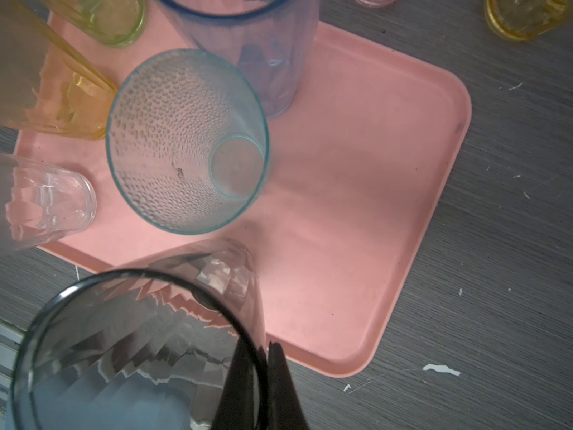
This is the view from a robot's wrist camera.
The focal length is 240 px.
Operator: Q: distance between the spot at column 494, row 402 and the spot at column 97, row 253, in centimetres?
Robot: 40.5 cm
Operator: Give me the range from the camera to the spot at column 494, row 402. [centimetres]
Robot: 23.8 cm
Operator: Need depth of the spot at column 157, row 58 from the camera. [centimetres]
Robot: 10.4 cm
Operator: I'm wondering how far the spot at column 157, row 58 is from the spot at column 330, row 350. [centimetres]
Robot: 24.6 cm
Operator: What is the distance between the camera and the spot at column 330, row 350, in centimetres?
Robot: 23.0 cm
